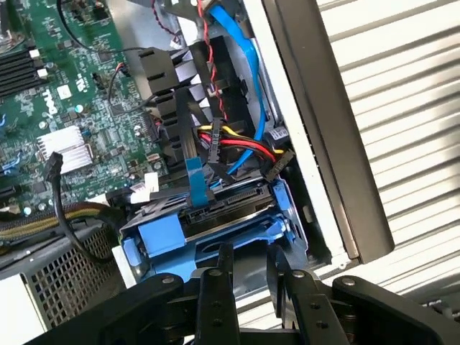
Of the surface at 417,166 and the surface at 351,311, the surface at 351,311 is higher.
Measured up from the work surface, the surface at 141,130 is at 3.3 cm.
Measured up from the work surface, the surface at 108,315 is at 27.5 cm.
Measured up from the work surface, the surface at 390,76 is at 0.0 cm.
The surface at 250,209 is 16.2 cm above the work surface.
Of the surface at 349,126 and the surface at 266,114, the surface at 349,126 is higher.
